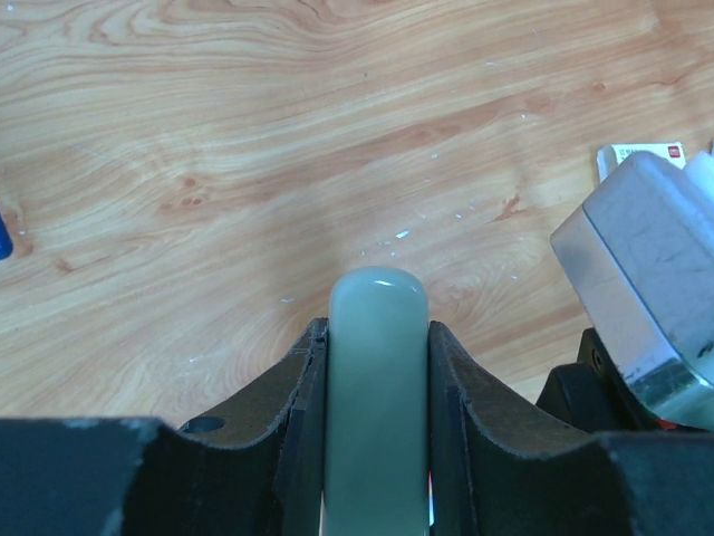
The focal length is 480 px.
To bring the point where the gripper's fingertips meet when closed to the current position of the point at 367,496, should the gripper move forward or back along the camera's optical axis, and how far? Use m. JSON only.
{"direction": "back", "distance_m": 0.030}

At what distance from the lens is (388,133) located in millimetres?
297

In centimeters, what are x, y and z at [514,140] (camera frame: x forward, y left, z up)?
(31.1, -10.4, 8.4)

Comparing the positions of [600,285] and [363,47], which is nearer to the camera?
[600,285]

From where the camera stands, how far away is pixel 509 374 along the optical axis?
30.0 cm

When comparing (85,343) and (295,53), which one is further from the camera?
(295,53)

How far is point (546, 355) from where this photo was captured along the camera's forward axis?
305mm

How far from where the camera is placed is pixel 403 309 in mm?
127

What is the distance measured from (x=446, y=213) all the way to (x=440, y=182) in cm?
2.0

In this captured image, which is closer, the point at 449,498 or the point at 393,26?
the point at 449,498

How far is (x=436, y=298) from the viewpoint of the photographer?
0.969 ft

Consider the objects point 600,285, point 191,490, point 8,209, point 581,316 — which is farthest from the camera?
point 581,316

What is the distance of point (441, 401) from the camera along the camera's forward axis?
10.2 centimetres

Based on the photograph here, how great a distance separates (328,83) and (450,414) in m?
0.248

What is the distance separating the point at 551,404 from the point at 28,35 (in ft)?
1.024

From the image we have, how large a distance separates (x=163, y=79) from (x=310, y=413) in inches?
9.92

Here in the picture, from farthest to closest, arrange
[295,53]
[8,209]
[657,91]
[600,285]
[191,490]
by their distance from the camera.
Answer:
[657,91] → [295,53] → [8,209] → [600,285] → [191,490]

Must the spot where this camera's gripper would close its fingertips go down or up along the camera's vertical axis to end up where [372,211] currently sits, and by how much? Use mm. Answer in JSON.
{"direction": "up", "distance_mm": 53}

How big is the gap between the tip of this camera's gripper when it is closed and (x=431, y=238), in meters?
0.157

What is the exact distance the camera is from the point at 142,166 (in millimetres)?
272

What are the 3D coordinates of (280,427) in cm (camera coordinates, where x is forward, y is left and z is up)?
(7.1, 1.1, -2.3)

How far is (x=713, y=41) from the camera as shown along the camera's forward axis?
0.342 metres

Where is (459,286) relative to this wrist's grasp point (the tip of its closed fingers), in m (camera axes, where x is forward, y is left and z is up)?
(0.149, -0.056, 0.007)

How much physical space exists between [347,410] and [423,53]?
253 mm

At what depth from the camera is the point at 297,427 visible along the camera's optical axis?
0.243ft

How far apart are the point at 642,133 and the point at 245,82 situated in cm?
26.9

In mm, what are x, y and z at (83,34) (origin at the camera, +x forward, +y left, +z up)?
(271, 149, 128)
